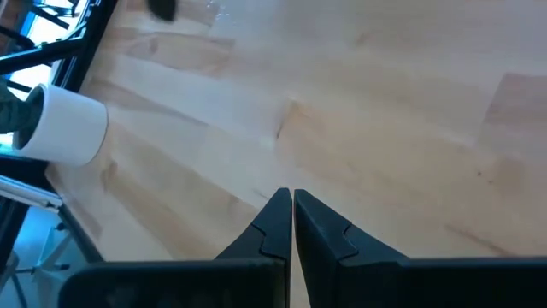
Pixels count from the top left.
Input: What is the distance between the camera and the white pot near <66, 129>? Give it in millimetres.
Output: Estimated at 339 mm.
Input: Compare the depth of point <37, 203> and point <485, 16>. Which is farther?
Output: I think point <37, 203>.
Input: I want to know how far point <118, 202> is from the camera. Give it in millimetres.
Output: Close to 317 mm.
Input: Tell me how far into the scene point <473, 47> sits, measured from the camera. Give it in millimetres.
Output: 158 mm, roughly.
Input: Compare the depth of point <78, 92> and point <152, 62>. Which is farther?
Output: Point <78, 92> is further away.
